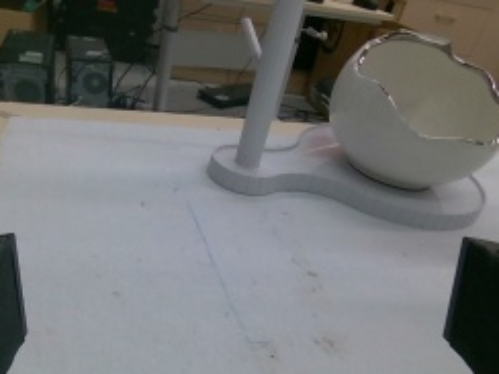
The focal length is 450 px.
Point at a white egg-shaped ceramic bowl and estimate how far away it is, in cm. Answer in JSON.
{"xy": [420, 117], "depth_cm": 40.5}
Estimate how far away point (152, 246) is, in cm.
27.1
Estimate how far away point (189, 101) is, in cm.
232.6
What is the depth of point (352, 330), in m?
0.241
